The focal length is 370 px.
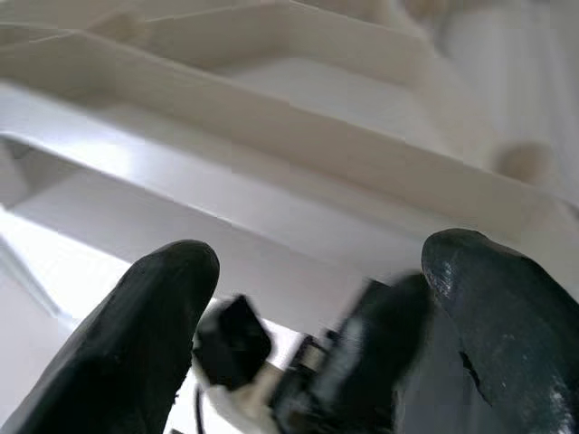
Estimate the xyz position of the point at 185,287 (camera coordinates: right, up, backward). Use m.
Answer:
(-0.023, -0.016, -0.079)

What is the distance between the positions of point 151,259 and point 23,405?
32mm

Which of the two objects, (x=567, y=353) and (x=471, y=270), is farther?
(x=471, y=270)

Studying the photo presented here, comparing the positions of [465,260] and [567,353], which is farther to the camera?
[465,260]

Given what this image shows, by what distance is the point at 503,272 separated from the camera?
0.071 meters

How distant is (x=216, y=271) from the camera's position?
10.0 cm

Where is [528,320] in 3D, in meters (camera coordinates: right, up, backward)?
(0.041, -0.018, -0.062)

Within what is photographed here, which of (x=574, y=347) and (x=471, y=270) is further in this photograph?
(x=471, y=270)

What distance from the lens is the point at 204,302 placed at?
0.303ft

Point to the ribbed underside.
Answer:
(298, 136)

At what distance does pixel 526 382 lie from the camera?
0.199 feet

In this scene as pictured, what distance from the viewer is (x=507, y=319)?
6.6 centimetres

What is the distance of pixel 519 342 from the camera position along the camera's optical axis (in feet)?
0.207

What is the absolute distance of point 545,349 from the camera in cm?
5.8

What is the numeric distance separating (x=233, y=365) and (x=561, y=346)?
0.159 meters

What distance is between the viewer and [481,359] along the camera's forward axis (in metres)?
0.074

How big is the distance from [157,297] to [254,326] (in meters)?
0.132

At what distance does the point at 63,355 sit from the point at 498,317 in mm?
77
